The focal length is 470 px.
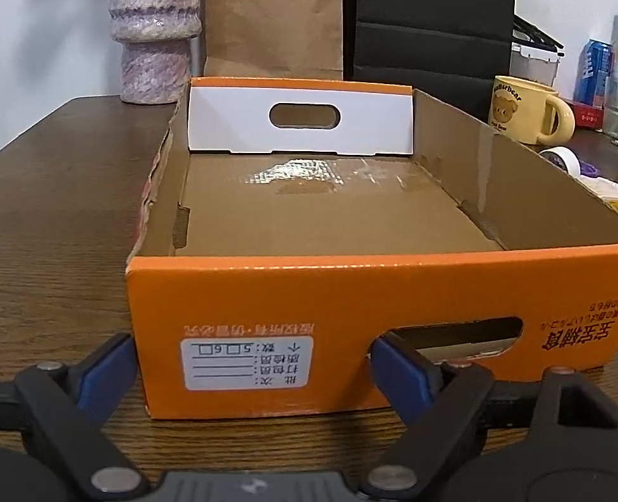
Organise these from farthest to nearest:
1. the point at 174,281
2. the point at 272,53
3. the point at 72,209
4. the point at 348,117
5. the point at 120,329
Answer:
the point at 272,53 → the point at 348,117 → the point at 72,209 → the point at 120,329 → the point at 174,281

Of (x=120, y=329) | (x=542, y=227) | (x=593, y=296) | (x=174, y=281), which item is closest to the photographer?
(x=174, y=281)

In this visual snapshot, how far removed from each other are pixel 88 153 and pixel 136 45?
0.815ft

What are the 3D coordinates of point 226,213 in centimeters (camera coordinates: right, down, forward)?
(-5.6, -2.6, 31.8)

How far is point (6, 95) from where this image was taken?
26.66 inches

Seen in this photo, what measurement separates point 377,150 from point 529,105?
0.269 meters

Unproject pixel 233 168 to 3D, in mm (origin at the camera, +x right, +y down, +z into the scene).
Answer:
(-65, -71, 398)

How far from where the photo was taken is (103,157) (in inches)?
16.49

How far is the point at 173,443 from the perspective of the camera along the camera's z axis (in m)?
0.158

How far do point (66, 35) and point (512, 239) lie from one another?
28.86 inches

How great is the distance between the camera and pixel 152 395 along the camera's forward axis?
0.504ft

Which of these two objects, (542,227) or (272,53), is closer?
(542,227)

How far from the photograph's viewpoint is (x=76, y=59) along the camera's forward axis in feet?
2.208

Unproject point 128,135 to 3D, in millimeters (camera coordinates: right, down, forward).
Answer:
(-199, -128, 485)

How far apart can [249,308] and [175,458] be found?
0.216 feet

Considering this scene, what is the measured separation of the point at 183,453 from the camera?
0.155m

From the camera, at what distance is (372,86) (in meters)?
0.432

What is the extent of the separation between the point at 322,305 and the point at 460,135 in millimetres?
270

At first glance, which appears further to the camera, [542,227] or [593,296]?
[542,227]

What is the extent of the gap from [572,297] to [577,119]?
0.717 meters

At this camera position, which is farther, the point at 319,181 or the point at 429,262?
the point at 319,181

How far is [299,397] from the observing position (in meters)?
0.165

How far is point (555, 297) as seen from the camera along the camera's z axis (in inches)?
6.32
